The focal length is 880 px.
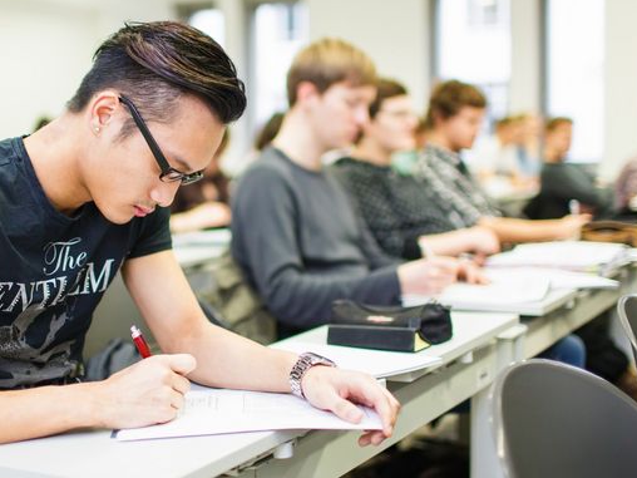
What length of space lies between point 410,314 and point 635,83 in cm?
617

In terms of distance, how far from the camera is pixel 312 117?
2.54 m

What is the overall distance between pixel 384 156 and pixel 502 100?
18.8ft

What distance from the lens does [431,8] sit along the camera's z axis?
28.7ft

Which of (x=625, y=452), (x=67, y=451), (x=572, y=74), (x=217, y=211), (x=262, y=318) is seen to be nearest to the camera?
(x=67, y=451)

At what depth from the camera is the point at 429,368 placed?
4.80 feet

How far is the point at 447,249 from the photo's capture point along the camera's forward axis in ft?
8.96

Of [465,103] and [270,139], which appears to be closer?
[465,103]

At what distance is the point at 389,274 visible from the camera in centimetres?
213

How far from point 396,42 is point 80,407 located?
7.92m

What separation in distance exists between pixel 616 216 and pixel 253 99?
20.1 ft

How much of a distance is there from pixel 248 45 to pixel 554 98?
3.28 m

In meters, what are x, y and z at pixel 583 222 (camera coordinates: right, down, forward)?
(1.01, -0.06, 3.45)

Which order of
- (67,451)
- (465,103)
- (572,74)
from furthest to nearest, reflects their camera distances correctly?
(572,74)
(465,103)
(67,451)

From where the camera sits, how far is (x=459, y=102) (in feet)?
11.7

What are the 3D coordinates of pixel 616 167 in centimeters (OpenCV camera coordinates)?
(236, -57, 716)

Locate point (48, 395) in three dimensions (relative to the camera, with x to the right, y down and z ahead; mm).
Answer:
(-342, 199, 1105)

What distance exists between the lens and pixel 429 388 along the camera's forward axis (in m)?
1.60

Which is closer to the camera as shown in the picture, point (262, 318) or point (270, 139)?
point (262, 318)

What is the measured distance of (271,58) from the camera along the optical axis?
9.59 m

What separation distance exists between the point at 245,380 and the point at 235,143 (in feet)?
27.8

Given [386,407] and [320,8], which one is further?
[320,8]

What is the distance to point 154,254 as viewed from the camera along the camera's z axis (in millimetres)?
1510
